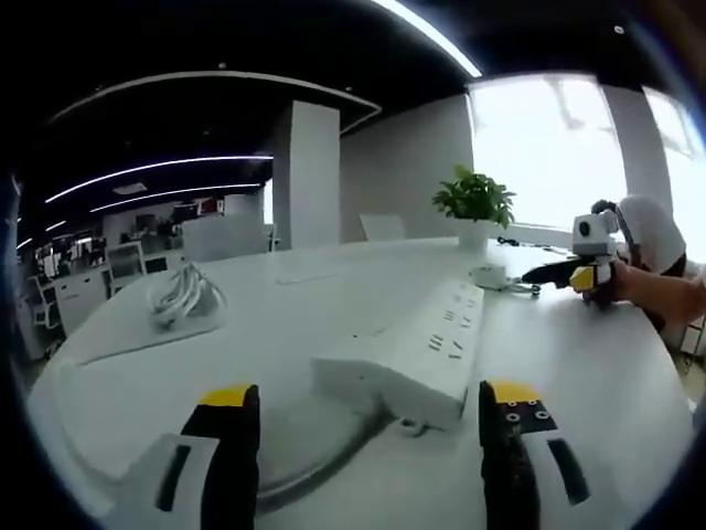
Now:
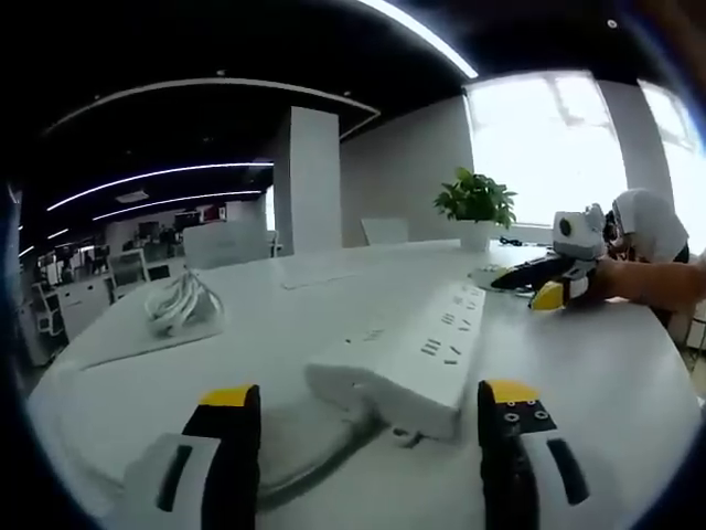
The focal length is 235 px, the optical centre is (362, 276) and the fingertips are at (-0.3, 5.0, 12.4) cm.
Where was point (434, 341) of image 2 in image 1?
[437, 337]
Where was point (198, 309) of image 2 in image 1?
[200, 303]
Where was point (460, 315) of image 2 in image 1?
[461, 312]
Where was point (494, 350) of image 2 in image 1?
[495, 348]
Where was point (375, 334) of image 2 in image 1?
[380, 330]
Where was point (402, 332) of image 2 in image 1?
[405, 329]
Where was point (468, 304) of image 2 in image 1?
[467, 302]
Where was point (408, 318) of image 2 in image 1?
[413, 315]
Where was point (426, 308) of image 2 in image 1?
[427, 305]
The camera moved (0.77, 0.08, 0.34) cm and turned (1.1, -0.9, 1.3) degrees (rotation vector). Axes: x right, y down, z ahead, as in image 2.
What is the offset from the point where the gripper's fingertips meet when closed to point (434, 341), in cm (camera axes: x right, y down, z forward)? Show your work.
Match in image 1: (437, 337)
Lens distortion: too large to triangulate
Depth: about 13.7 cm
Right of the camera: about 4.5 cm
Down from the camera: about 4.1 cm
Offset = (right, down, depth) - fingertips = (4.5, 4.1, 13.7) - (-0.3, 5.0, 12.4) = (4.8, -0.9, 1.3) cm
Between the fingers? maybe
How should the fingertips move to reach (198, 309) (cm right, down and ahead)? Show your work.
Match in image 1: (200, 303)
Lens distortion: too large to triangulate
Depth: about 23.9 cm
Right of the camera: about -20.6 cm
Down from the camera: about 4.2 cm
Offset = (right, down, depth) - fingertips = (-20.6, 4.2, 23.9) - (-0.3, 5.0, 12.4) = (-20.3, -0.8, 11.5) cm
Between the fingers? no
